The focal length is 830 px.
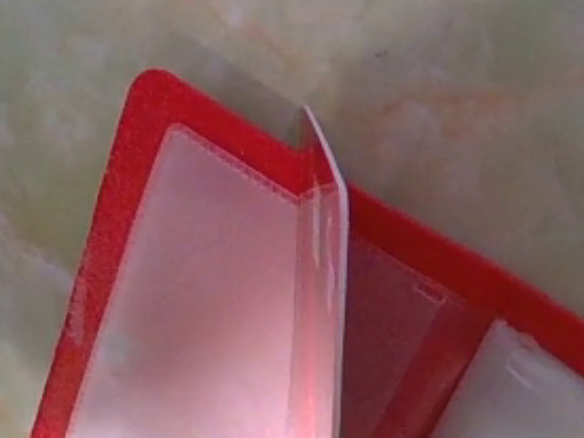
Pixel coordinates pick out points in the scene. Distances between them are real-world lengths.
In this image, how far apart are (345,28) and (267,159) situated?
26 mm

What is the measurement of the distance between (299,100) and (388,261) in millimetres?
31

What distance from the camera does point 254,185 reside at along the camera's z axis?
0.142 metres

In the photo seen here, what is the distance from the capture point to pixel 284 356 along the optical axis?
143mm

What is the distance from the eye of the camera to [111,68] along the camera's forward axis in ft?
0.532

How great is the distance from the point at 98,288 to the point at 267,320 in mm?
44

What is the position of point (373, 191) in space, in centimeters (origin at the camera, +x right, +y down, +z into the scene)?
(1.3, -0.4, 13.1)

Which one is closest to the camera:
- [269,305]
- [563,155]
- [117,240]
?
[563,155]

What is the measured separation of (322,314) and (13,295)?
0.089 meters

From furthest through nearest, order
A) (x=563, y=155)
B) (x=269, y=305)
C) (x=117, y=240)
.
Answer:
(x=117, y=240) > (x=269, y=305) > (x=563, y=155)

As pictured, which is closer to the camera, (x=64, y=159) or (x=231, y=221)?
(x=231, y=221)

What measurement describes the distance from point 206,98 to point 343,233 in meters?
0.041

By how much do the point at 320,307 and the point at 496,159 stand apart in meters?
0.036

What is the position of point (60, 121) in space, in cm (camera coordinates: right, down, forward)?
(-4.8, -2.0, 17.3)

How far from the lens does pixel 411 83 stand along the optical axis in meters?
0.125

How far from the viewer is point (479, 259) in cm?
12.1

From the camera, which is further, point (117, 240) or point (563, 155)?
point (117, 240)

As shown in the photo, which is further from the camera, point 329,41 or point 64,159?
point 64,159

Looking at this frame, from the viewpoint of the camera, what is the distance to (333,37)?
132 mm

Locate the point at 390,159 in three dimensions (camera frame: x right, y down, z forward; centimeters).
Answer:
(1.5, -0.9, 12.9)

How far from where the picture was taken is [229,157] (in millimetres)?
145

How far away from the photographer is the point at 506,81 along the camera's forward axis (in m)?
0.117

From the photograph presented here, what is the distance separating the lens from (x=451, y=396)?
0.124 m
